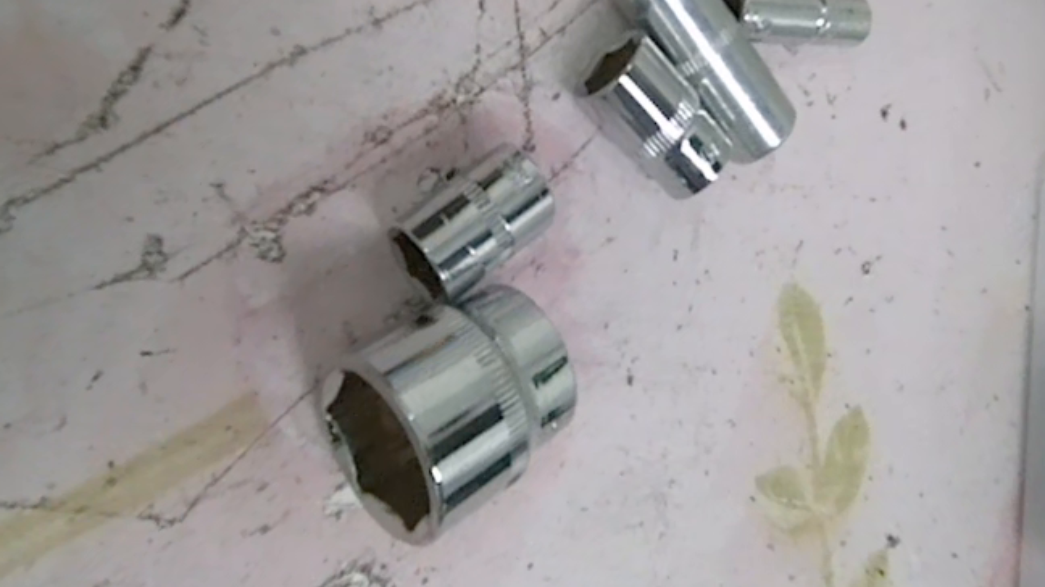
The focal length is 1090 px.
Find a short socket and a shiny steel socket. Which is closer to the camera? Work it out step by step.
Short socket: at (642, 94), depth ≈ 20.2 cm
Shiny steel socket: at (458, 391), depth ≈ 16.6 cm
Compare the depths: 16.6 < 20.2
Answer: shiny steel socket
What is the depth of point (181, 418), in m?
0.174
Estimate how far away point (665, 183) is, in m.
0.214
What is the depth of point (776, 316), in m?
0.240
